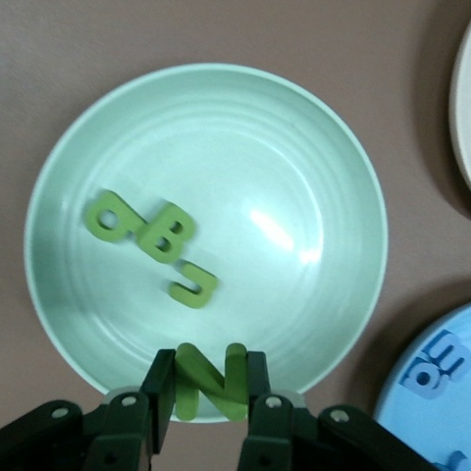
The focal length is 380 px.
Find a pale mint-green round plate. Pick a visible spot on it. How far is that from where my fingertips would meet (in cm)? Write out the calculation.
Where the fingertips would meet: pixel (210, 383), depth ~ 16.4 cm
Pale mint-green round plate: pixel (330, 147), depth ~ 22.0 cm
Forward = object depth - fingertip depth = 22.0 - 16.4 = 5.6 cm
Right of the fingertips ~ 6.6 cm
Down from the fingertips ~ -11.6 cm
Total distance = sqrt(forward**2 + right**2 + down**2) = sqrt(5.6**2 + 6.6**2 + (-11.6)**2) = 14.5 cm
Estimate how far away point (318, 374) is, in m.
0.230
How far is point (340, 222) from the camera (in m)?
0.235
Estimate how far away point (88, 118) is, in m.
0.182
